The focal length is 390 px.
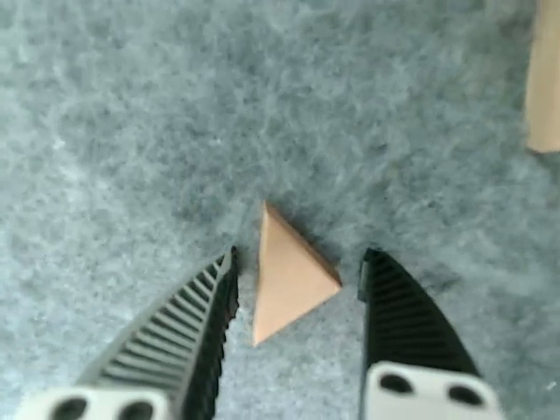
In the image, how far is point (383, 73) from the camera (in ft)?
0.33

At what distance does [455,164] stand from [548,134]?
0.075 feet

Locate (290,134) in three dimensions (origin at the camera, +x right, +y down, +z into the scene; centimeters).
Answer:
(0.3, -2.1, 10.7)

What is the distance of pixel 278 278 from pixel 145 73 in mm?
67

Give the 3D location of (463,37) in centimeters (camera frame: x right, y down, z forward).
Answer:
(4.6, -4.3, 9.8)

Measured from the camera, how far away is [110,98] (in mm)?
103

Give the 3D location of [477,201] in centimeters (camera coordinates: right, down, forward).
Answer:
(5.8, -0.3, 11.5)

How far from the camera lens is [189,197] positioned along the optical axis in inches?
4.49

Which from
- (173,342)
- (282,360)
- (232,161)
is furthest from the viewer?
(282,360)

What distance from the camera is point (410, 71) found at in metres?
0.10

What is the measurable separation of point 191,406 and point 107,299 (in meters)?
0.07

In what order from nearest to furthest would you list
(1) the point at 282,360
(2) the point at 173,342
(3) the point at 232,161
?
(2) the point at 173,342
(3) the point at 232,161
(1) the point at 282,360

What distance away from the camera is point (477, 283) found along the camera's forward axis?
0.412 feet

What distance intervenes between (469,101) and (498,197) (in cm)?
3.0

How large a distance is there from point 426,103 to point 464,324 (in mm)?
75

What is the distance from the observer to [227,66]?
0.10m

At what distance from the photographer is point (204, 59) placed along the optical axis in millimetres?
100

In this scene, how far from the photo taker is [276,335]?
0.440 ft

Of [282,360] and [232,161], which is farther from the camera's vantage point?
[282,360]

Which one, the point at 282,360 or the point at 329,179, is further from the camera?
the point at 282,360

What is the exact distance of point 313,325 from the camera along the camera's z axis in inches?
5.22

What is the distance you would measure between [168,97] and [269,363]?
0.308 feet

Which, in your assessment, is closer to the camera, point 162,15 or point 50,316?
point 162,15
